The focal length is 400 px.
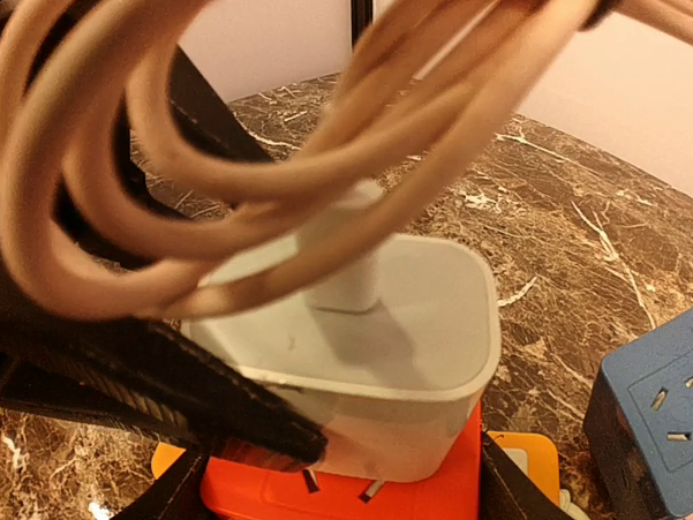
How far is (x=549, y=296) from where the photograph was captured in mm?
234

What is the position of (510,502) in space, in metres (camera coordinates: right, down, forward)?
(0.031, 0.047, 0.062)

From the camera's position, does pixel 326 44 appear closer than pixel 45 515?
No

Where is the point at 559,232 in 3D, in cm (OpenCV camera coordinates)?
(17.0, -2.2, 28.4)

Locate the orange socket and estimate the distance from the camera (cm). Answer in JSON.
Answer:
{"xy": [412, 502], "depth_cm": 6.7}

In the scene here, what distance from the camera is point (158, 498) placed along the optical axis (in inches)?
2.42

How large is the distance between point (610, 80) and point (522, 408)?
0.44 metres

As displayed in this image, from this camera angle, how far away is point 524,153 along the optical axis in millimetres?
390

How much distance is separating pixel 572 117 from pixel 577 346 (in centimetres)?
38.5

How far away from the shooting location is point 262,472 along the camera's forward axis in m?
0.07

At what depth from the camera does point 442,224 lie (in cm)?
29.3

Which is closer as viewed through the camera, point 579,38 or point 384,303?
point 384,303

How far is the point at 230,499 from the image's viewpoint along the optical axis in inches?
2.70

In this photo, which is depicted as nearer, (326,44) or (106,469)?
(106,469)

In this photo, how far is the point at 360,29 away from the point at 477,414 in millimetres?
736

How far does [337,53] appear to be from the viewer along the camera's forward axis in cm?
67.6

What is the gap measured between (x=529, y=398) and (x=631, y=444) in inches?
3.76

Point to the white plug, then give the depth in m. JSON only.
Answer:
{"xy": [389, 346], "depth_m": 0.050}

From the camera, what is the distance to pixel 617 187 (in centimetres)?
34.1
